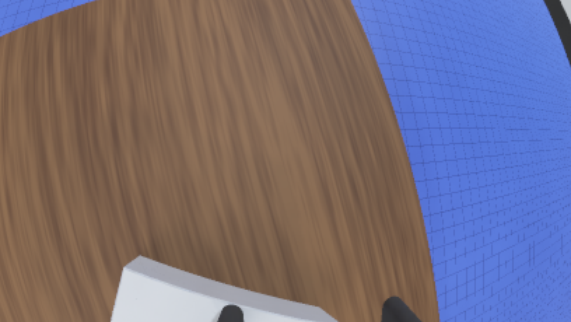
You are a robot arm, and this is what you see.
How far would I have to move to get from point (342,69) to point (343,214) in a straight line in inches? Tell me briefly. Close to 3.9 in.
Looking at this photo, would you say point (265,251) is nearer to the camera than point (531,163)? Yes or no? Yes
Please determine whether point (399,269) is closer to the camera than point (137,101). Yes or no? No
